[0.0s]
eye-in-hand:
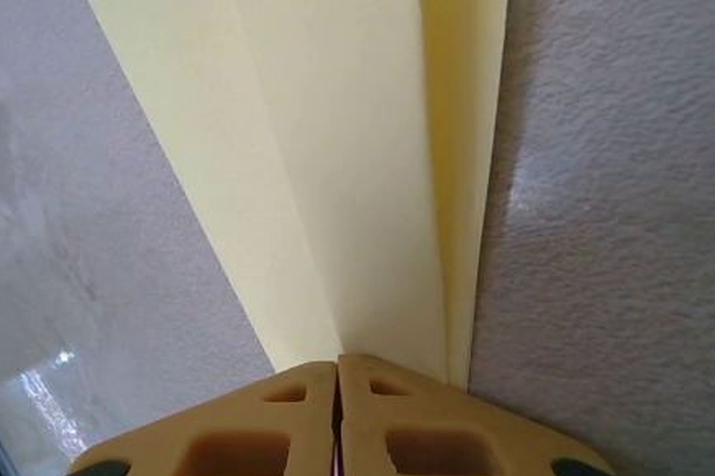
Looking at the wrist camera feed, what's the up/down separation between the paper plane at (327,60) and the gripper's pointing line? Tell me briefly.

Estimate: 0.047 metres up.

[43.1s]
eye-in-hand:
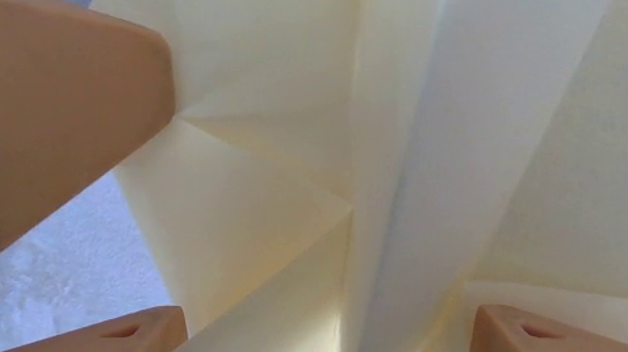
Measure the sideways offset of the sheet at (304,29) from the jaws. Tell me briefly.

Something like 0.006 metres to the left.

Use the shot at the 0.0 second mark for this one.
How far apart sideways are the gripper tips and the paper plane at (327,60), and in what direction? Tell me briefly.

0.002 metres to the left or so.

